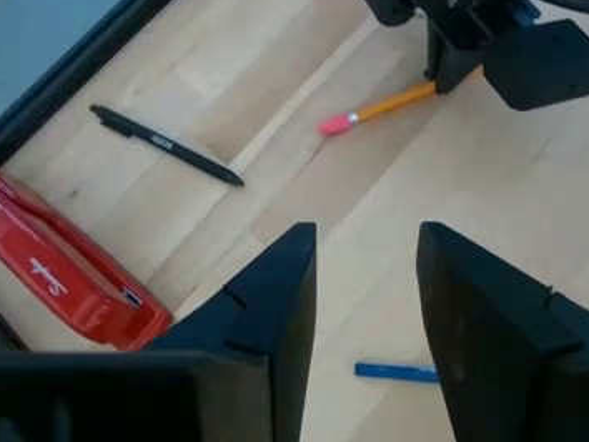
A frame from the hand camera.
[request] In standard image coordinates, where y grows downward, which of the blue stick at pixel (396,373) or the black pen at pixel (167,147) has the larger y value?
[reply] the blue stick
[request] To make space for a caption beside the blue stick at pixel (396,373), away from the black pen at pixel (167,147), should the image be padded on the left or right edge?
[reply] right
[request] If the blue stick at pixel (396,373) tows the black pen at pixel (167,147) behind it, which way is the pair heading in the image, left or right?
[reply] right
